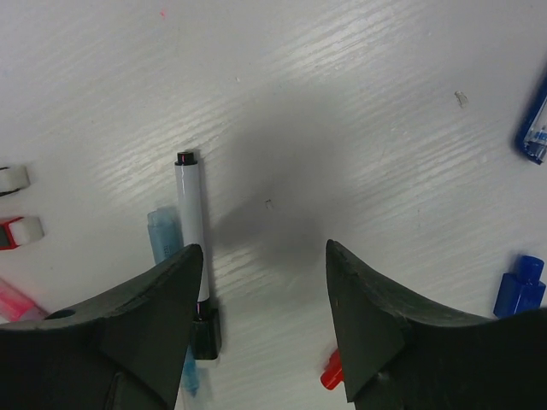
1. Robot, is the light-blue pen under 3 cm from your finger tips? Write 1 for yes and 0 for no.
0
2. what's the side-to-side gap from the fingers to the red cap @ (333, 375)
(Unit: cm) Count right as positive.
3.5
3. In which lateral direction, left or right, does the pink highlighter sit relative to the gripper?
left
